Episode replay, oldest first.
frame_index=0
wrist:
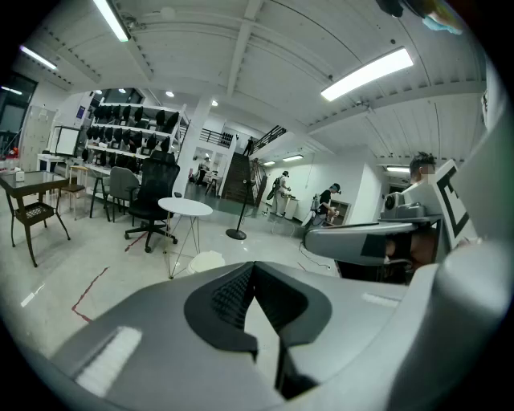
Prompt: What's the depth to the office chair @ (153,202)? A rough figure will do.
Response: 132 centimetres

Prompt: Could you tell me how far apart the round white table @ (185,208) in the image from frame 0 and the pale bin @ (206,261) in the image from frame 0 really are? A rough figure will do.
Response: 47 centimetres

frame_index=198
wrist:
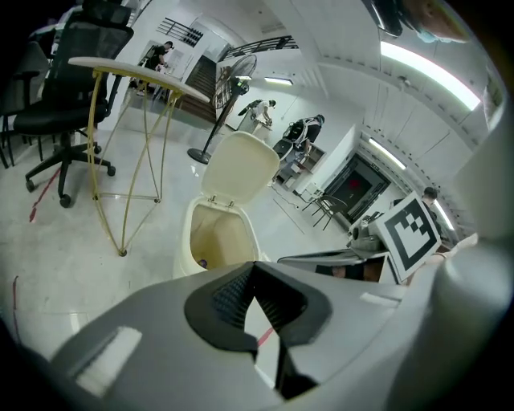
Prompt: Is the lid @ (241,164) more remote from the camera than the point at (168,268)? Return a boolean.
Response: false

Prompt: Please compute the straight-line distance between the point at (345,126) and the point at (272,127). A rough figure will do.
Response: 223 centimetres

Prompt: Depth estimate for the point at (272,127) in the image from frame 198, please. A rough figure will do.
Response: 364 centimetres

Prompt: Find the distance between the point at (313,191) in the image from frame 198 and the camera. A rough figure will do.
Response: 318 centimetres

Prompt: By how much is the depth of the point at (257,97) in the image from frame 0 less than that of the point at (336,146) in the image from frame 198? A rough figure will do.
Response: 38 centimetres

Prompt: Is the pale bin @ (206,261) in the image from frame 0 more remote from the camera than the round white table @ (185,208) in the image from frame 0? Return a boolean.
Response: false

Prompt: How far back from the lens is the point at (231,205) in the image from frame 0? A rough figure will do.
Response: 369 centimetres

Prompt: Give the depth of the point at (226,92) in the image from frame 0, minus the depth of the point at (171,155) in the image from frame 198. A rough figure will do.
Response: 80 centimetres

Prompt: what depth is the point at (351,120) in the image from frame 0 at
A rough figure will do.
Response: 162 centimetres

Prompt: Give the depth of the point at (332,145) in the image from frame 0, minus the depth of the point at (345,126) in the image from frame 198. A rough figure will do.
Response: 75 centimetres

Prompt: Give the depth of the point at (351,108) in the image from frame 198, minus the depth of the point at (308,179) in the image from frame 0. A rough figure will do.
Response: -209 centimetres

